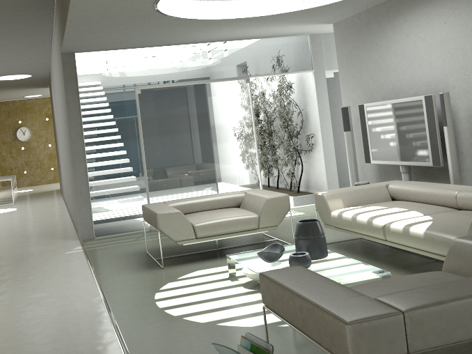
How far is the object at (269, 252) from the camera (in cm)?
522.0
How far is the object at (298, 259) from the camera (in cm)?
487.0
